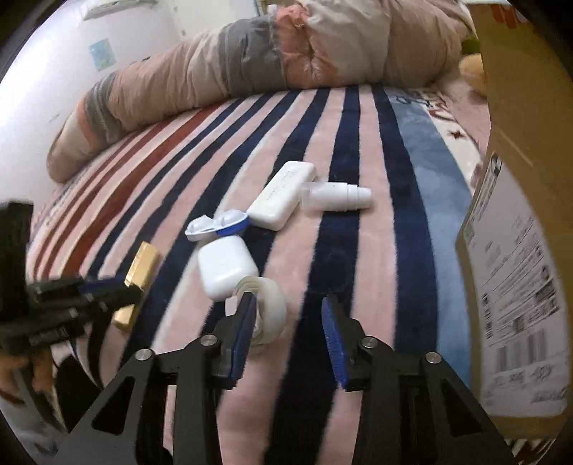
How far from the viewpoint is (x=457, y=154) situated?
8.18 inches

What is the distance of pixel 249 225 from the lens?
199mm

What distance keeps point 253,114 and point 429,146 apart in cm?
32.8

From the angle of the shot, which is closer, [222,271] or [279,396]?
[279,396]

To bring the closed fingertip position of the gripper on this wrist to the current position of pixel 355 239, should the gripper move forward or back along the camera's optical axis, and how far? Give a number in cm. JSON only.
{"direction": "forward", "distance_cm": 4.0}

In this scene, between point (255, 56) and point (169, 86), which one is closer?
point (255, 56)

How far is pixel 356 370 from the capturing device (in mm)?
66

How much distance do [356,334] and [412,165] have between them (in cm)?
21.3

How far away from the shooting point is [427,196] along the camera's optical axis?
0.18 metres

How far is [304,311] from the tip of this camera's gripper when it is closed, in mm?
19

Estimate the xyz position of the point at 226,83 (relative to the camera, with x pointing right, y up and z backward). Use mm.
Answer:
(-149, 402, -426)

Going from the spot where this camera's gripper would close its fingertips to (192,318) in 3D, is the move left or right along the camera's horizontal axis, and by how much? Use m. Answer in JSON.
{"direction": "left", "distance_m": 0.073}

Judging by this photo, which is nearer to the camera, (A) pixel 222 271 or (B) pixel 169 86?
(A) pixel 222 271

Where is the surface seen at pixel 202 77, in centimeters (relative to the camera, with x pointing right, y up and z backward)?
(-20.8, 41.6, -40.2)

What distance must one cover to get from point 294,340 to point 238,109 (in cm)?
48.0

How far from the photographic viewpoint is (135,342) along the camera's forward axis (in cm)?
14.5

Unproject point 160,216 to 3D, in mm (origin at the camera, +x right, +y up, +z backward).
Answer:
(-152, 34, -235)

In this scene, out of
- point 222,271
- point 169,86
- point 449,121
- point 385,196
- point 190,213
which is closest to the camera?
point 222,271

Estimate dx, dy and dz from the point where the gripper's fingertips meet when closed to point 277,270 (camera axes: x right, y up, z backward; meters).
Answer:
(-0.008, 0.017, -0.037)

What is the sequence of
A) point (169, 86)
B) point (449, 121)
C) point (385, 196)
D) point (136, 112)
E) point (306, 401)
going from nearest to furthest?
point (306, 401) → point (385, 196) → point (449, 121) → point (169, 86) → point (136, 112)

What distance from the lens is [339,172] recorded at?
22.1cm

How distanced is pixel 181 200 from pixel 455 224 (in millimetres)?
296

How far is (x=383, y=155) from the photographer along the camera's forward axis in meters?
0.23

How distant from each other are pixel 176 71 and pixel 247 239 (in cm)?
54.5

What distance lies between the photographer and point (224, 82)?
42.3cm

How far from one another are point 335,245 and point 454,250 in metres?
0.10

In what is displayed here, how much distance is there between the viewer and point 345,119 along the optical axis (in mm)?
304
